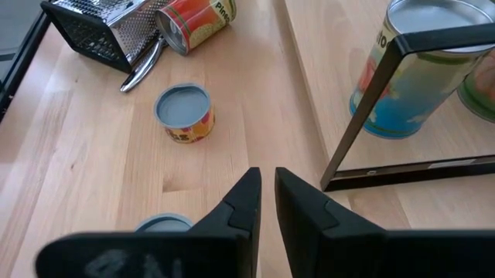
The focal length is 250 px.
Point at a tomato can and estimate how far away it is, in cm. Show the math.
Location: (182, 105)
Edges: (170, 88), (204, 137)
Apparent span = sqrt((204 - 170)^2 + (137 - 88)^2) = 60 px
Real span ≈ 7.2 cm
Distance = focal length * real span / apparent span = 250 * 7.2 / 60 = 30.0 cm
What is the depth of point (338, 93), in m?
0.257
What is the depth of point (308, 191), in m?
0.081
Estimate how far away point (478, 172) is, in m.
0.242
